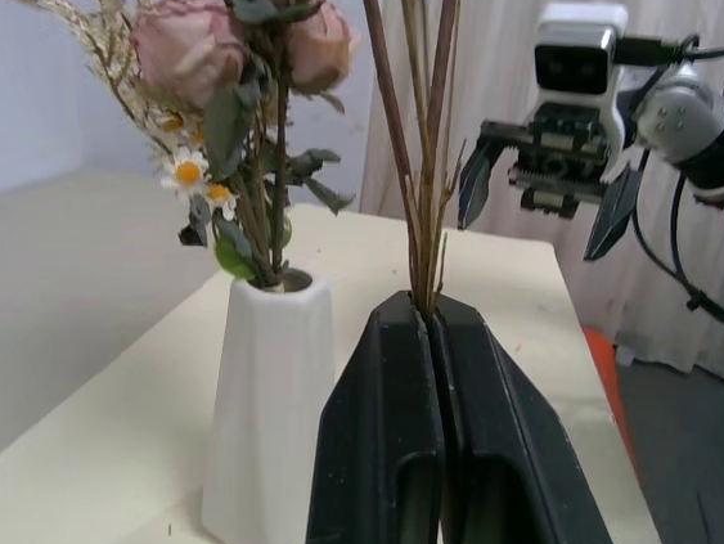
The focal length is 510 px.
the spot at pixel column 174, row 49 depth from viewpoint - 18 cm
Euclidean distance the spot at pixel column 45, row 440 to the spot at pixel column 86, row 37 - 24 cm
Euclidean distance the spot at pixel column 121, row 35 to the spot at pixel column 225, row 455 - 19 cm
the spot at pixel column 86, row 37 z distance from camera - 22 cm
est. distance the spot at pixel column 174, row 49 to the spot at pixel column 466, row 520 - 18 cm
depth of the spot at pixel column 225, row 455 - 24 cm
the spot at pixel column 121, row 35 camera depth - 22 cm
